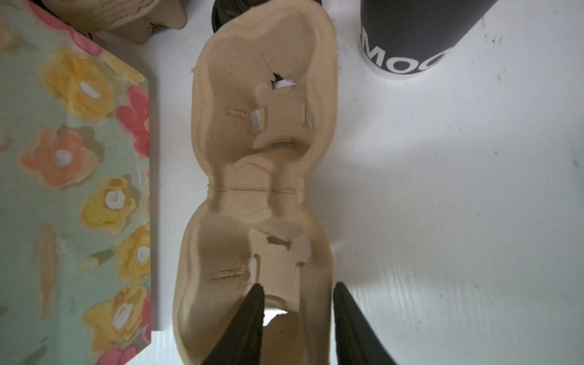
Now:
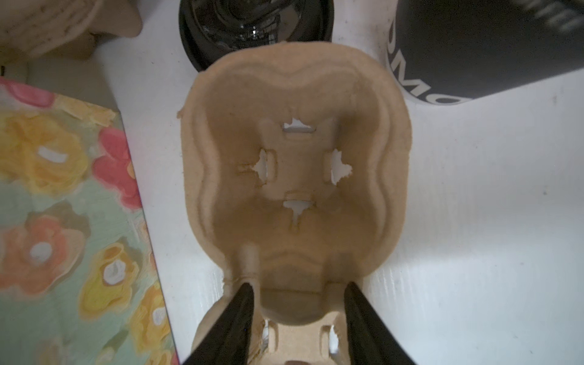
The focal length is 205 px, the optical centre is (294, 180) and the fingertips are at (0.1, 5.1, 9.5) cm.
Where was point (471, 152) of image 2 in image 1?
[430, 117]
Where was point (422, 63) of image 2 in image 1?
[378, 32]
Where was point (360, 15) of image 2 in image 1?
[343, 11]
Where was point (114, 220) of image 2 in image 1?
[124, 158]
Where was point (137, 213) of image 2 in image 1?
[144, 160]
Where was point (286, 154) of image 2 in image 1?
[274, 107]
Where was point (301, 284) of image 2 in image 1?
[256, 183]
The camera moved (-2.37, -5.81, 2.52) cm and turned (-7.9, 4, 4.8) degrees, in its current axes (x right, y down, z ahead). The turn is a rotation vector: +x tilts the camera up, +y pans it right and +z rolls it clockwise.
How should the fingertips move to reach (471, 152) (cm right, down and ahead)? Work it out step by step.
Match in image 1: (430, 117)
Lens distortion: small
Without the rotation = (430, 117) rotated by (7.9, -4, -4.8) degrees = (410, 77)
Shift in y = 77 - 152 = -75 px
Pixels from centre = 77 - 180 = -103 px
Depth = (focal length * move down - pixels from centre * move ahead) / shift = (205 * (-5.81) - (-103) * 2.52) / (-75) = (-1191.05 - (-259.56)) / (-75) = -931.49 / (-75) = 12.4 cm
Right of the camera = (x - centre x) * depth / focal length = (471 - 294) * 12.4 / 205 = 10.7 cm
Down from the camera = (y - centre y) * depth / focal length = (152 - 180) * 12.4 / 205 = -1.7 cm
From the fingertips = (right, down, depth) - fingertips = (10.7, -1.7, 12.4) - (0.1, 5.1, 9.5) = (10.6, -6.8, 2.9) cm
Between the fingers? no
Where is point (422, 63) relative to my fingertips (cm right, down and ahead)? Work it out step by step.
Match in image 1: (378, 32)
Lens distortion: small, but non-square pixels can throw off triangulation
Estimated depth ~ 9.1 cm
Right of the camera ~ 5.7 cm
Down from the camera ~ -4.9 cm
From the fingertips = (right, down, depth) - fingertips = (5.7, -4.9, 9.1) - (0.1, 5.1, 9.5) = (5.6, -10.0, -0.4) cm
Between the fingers? no
